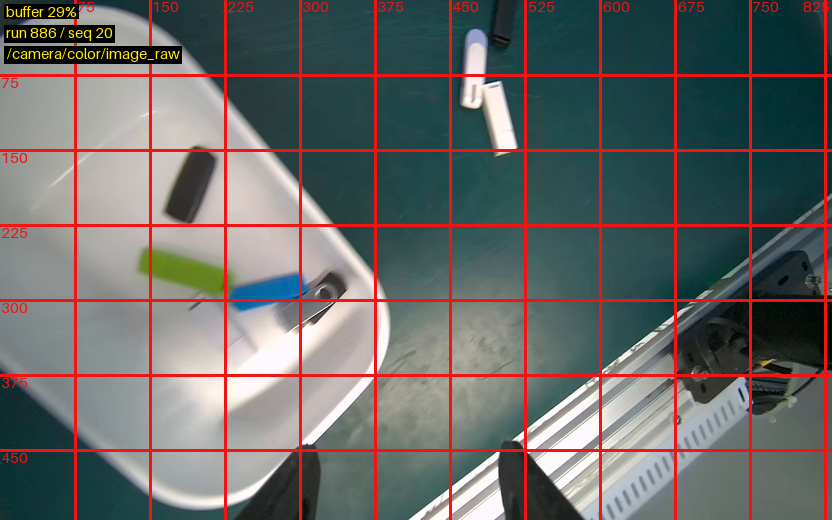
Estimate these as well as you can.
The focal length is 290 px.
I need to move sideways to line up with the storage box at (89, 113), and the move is 18.7 cm left.
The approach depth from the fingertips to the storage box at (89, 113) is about 12.7 cm.
